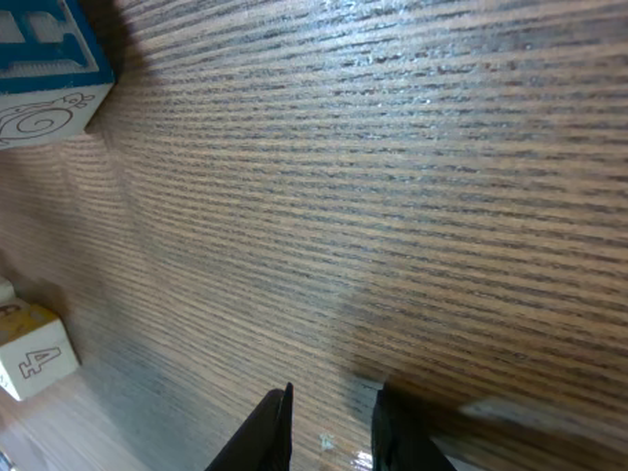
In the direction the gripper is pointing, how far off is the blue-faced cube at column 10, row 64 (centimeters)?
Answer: 2.8 cm
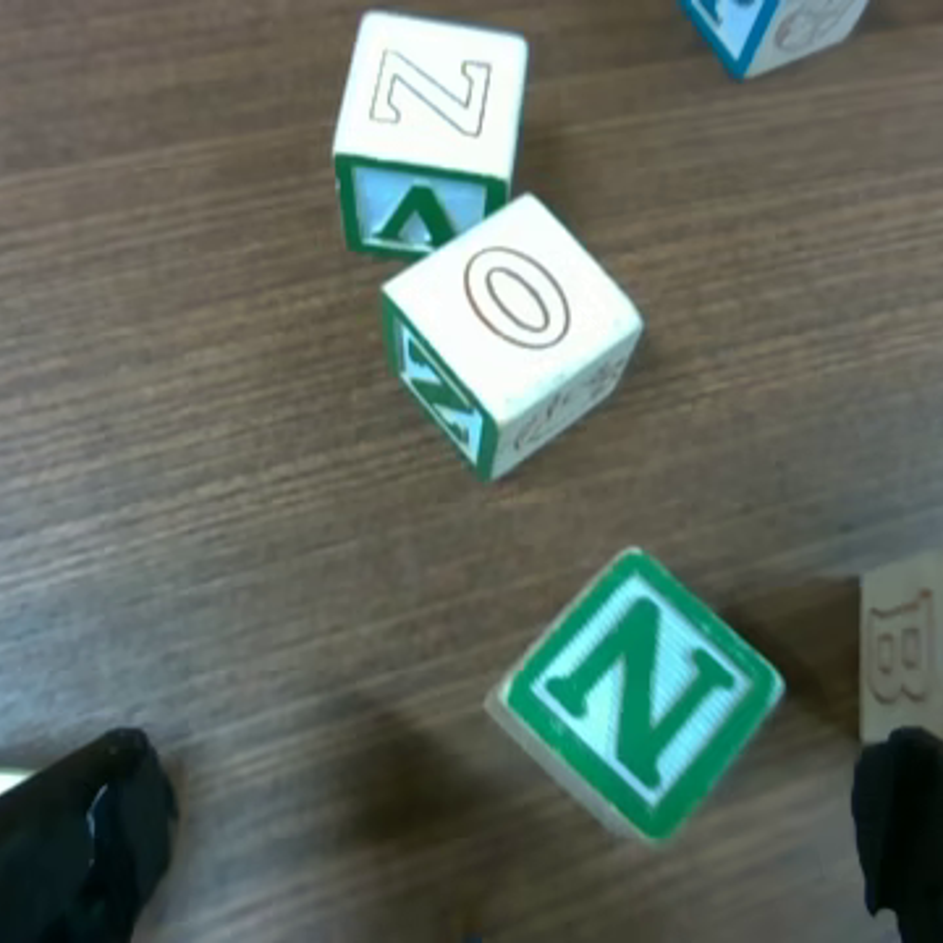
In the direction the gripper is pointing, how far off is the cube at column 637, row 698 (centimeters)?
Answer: 2.0 cm
